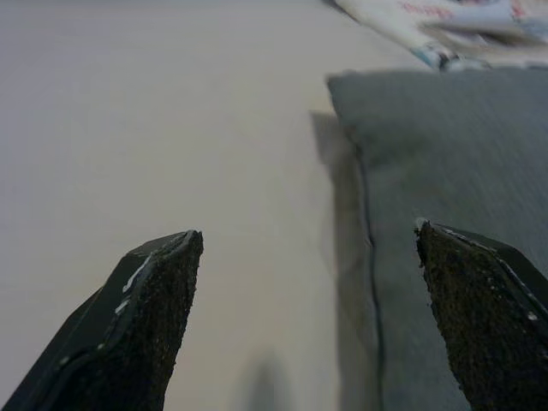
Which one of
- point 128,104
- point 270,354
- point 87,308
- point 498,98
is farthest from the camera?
point 128,104

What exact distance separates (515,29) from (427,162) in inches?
20.56

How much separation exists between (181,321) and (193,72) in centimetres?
42.7

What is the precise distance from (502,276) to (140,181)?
28.1 cm

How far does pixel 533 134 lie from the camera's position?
236 mm

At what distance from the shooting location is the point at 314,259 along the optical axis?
263 millimetres

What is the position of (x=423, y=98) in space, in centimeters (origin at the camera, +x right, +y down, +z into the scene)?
(11.9, -8.6, 28.3)

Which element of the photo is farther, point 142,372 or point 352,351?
point 352,351

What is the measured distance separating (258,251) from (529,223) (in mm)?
172

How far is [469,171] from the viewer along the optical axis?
22.5 cm

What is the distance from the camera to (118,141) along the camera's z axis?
0.334 metres

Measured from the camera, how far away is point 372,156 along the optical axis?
266mm

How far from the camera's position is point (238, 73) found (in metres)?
0.470

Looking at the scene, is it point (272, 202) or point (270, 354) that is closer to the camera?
point (270, 354)

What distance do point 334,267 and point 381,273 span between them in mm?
45

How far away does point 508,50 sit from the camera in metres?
0.556

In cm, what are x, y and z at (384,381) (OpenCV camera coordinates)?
(5.8, 9.5, 18.7)

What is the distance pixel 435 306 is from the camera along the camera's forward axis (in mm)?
94

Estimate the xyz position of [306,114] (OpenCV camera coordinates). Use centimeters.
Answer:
(3.4, -10.5, 41.0)

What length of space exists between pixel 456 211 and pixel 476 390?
163 mm

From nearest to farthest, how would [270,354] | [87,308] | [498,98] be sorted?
[87,308] → [270,354] → [498,98]

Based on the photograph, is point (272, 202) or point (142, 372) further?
point (272, 202)

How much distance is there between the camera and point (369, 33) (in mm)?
648
